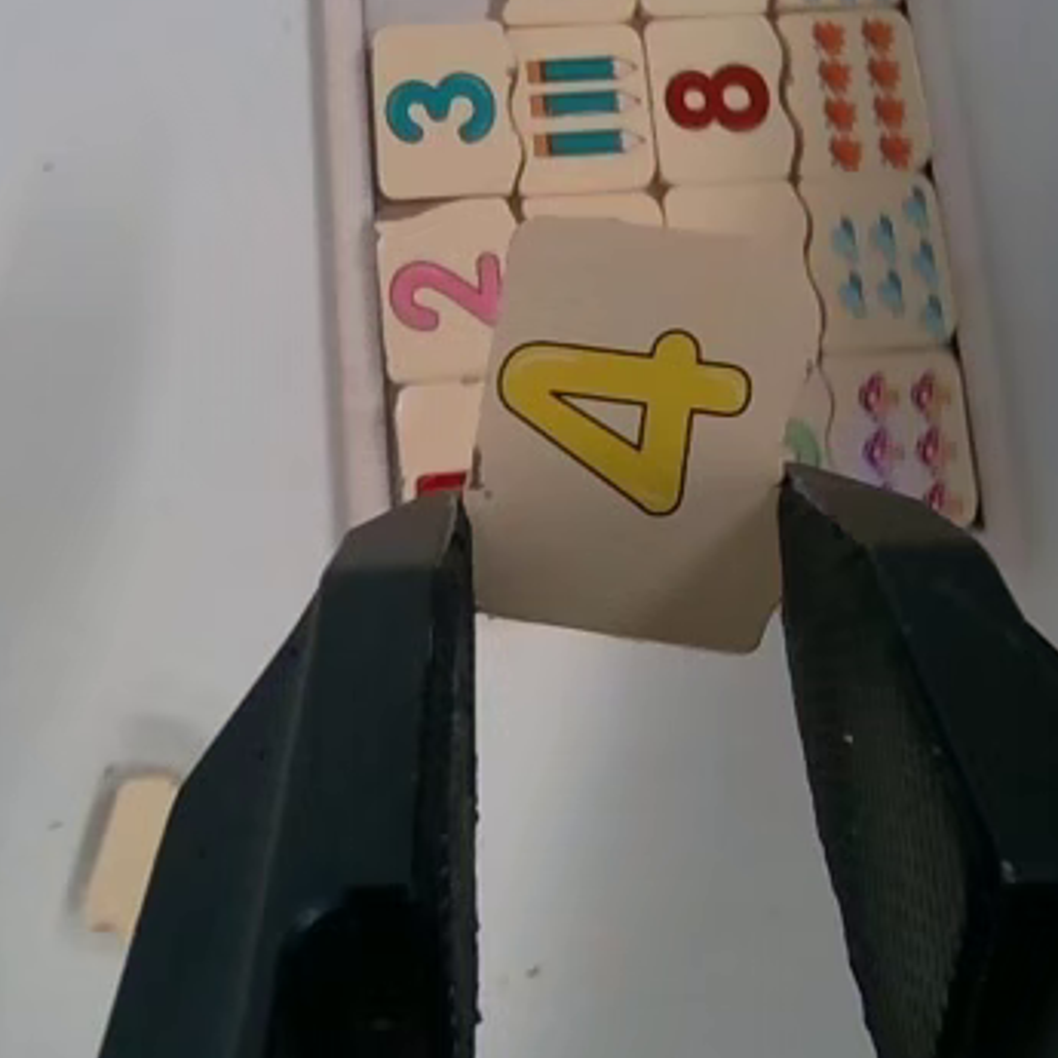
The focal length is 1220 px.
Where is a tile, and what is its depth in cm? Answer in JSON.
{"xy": [443, 133], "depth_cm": 23.4}
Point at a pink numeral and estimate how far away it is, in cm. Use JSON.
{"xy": [418, 277], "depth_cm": 22.9}
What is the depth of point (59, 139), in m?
0.23
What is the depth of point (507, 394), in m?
0.10
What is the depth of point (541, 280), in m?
0.10
